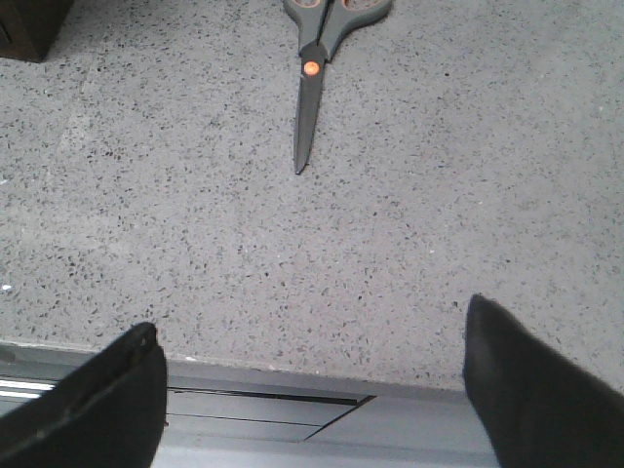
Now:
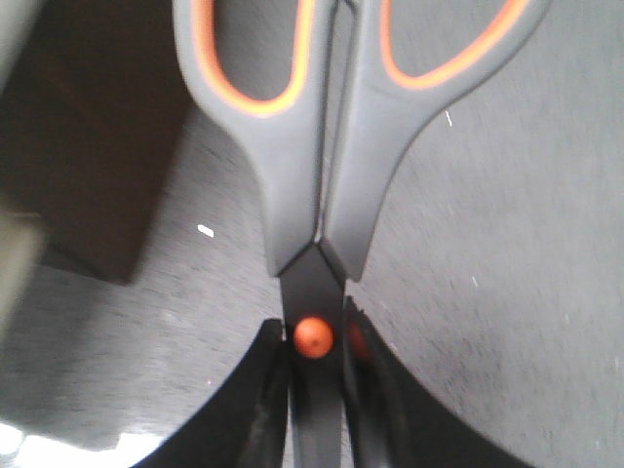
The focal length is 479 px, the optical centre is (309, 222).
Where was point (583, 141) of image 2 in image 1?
out of view
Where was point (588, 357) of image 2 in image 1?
[571, 108]
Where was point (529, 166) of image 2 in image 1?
out of view
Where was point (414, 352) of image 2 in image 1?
[387, 113]
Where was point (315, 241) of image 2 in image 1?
moved
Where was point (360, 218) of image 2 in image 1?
moved
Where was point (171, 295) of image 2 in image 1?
[93, 70]
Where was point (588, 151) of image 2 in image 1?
out of view
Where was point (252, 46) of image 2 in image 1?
out of view
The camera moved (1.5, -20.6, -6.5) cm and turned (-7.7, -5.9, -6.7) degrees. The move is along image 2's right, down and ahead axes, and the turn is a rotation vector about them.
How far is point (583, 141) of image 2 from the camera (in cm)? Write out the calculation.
Same point in image 1: out of view, so can't triangulate
Depth ≈ 43.5 cm
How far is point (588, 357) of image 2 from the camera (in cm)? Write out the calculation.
Same point in image 1: (571, 108)
Lens distortion: small
Without the rotation = (571, 108) rotated by (7.7, 5.9, 6.7) degrees = (669, 65)
Disparity in y = 65 - 357 = -292 px
Pixels from centre = 65 - 222 = -157 px
Depth = (focal length × move down - pixels from centre × move ahead) / disparity = (479 × (-20.6) - (-157) × (-6.5)) / (-292) = (-9867.4 - 1020.5) / (-292) = -10887.9 / (-292) = 37.3 cm
